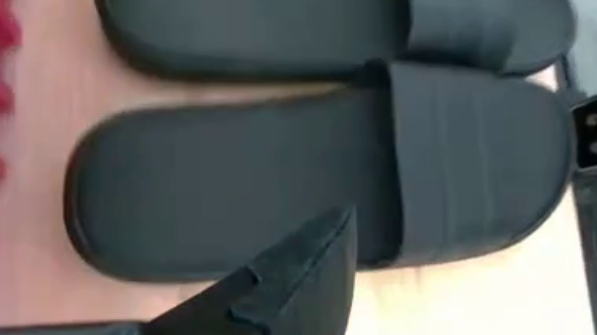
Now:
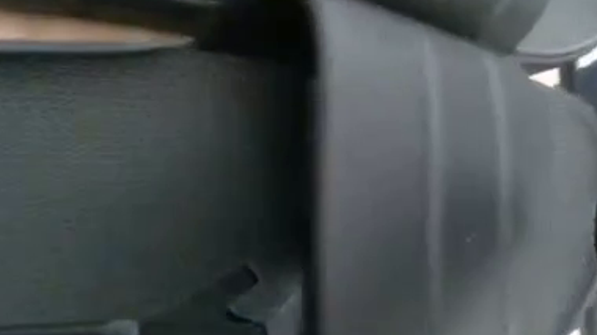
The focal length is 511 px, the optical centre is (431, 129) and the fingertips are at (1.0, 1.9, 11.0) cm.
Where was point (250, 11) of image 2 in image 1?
[366, 72]
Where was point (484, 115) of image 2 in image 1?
[469, 106]
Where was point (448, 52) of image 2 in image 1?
[452, 79]
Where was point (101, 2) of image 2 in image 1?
[308, 76]
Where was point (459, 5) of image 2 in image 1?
[459, 55]
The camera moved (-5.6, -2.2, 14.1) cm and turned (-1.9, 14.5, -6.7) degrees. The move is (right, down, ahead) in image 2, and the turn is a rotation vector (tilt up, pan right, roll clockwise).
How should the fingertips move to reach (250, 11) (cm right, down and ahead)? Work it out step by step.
Match in image 1: (366, 72)
Lens distortion: small
Without the rotation = (366, 72) rotated by (1.9, -14.5, 6.7) degrees = (236, 35)
Shift in y = 35 − 11 = 24 px
Pixels from centre = 35 − 129 = -94 px
Depth = (focal length × move down − pixels from centre × move ahead) / shift = (511 × (-2.2) − (-94) × 14.1) / 24 = (-1124.2 − (-1325.4)) / 24 = 201.2 / 24 = 8.4 cm
Right of the camera = (x − centre x) × depth / focal length = (250 − 431) × 8.4 / 511 = -3.0 cm
Down from the camera = (y − centre y) × depth / focal length = (11 − 129) × 8.4 / 511 = -1.9 cm
From the fingertips = (right, down, depth) − fingertips = (-3.0, -1.9, 8.4) − (1.0, 1.9, 11.0) = (-4.0, -3.8, -2.6) cm
Between the fingers? no
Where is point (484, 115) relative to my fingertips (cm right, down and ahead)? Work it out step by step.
Match in image 1: (469, 106)
Lens distortion: small
Without the rotation = (469, 106) rotated by (1.9, -14.5, 6.7) degrees = (342, 86)
Shift in x = 342 − 484 = -142 px
Pixels from centre = 342 − 431 = -89 px
Depth = (focal length × move right − pixels from centre × move ahead) / shift = (511 × (-5.6) − (-89) × 14.1) / (-142) = (-2861.6 − (-1254.9)) / (-142) = -1606.7 / (-142) = 11.3 cm
Right of the camera = (x − centre x) × depth / focal length = (484 − 431) × 11.3 / 511 = 1.2 cm
Down from the camera = (y − centre y) × depth / focal length = (115 − 129) × 11.3 / 511 = -0.3 cm
From the fingertips = (right, down, depth) − fingertips = (1.2, -0.3, 11.3) − (1.0, 1.9, 11.0) = (0.2, -2.2, 0.3) cm
Between the fingers? no
